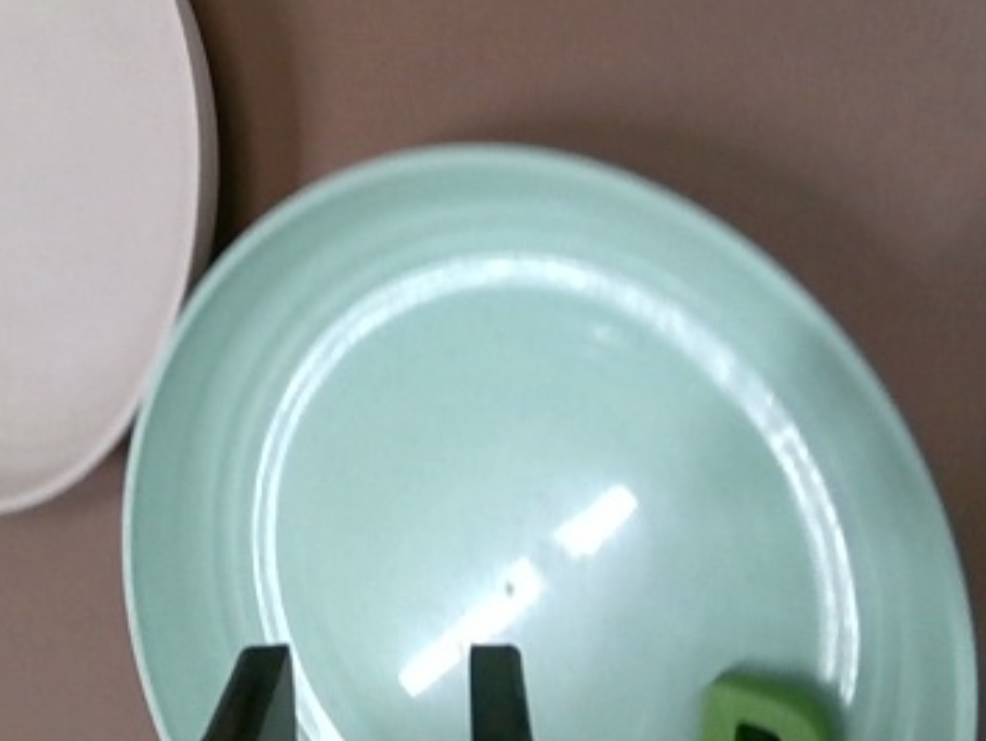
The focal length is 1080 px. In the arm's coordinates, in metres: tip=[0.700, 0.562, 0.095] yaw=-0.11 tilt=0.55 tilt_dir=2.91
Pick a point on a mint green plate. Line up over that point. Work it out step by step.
Mint green plate: at (488, 394)
Spot straight below the gripper: (596, 562)
Error right in the image ≈ -0.026 m
Error up in the image ≈ 0.035 m
Image right, in the arm's axes = (cos(yaw), sin(yaw)) = (cos(-0.11), sin(-0.11)) = (0.994, -0.110)
Image up, in the arm's axes = (-sin(yaw), cos(yaw)) = (0.110, 0.994)
Move = error right × image right + error up × image up = -0.026 × (0.994, -0.110) + 0.035 × (0.110, 0.994) = (-0.022, 0.038) m
Target = tip + move = (0.700, 0.562) + (-0.022, 0.038) = (0.678, 0.600) m
Distance to move = √((-0.022)² + 0.038²) = 0.044 m
Lined up before the move (within 0.02 m)? 0.044 ≥ 0.02, so no
